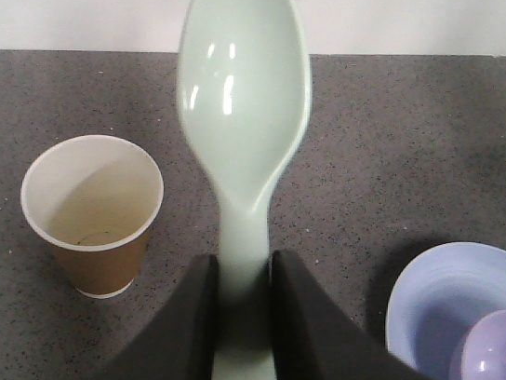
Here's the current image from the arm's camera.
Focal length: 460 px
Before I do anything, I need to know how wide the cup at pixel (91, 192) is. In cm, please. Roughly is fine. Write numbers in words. eight centimetres
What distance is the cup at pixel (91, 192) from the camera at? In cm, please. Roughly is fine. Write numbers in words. thirty-six centimetres
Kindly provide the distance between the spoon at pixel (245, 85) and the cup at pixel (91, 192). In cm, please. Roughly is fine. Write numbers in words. twenty-seven centimetres
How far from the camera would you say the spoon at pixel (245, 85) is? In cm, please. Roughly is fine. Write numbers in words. thirteen centimetres
